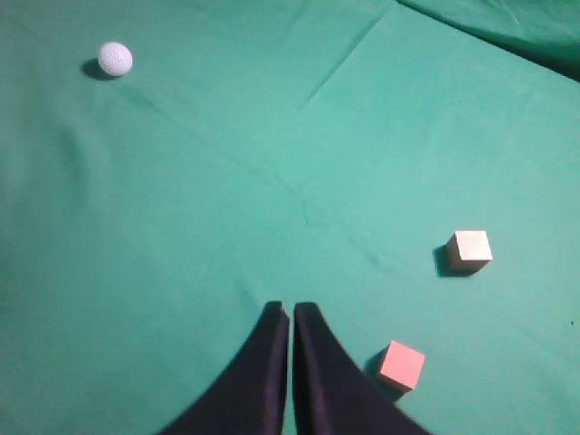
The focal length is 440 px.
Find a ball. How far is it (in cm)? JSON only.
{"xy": [115, 58], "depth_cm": 57.3}
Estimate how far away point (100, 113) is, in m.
0.565
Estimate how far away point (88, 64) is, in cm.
61.1
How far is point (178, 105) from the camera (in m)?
0.570
